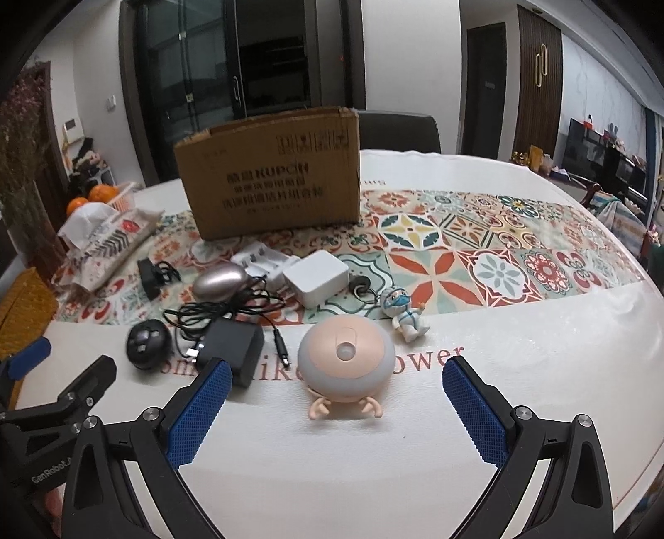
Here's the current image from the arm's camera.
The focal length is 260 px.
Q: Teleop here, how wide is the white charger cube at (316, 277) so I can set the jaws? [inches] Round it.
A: ~2 inches
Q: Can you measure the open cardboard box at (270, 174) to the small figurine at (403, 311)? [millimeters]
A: ~216 millimeters
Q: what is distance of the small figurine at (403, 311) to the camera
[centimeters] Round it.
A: ~21 centimeters
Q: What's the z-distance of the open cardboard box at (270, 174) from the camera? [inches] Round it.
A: ~11 inches
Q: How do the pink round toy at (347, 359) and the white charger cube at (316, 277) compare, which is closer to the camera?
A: the pink round toy
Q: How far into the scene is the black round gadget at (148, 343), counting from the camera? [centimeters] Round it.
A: ~18 centimeters
